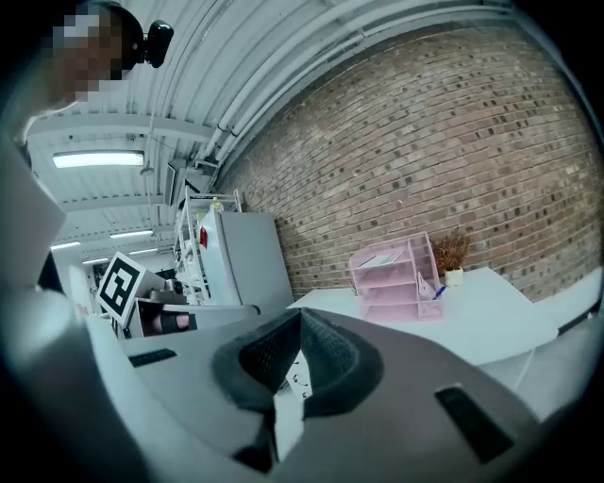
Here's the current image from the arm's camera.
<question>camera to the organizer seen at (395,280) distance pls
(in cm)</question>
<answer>43.9 centimetres.</answer>
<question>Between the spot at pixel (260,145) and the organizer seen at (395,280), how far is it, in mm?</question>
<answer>1662 millimetres.</answer>
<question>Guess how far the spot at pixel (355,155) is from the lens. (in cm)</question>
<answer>80.8 centimetres.</answer>
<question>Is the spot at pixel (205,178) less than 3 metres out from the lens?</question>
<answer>Yep.</answer>
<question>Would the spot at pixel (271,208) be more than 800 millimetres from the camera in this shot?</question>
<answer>Yep.</answer>
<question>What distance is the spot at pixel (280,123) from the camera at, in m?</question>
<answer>1.139 metres.</answer>
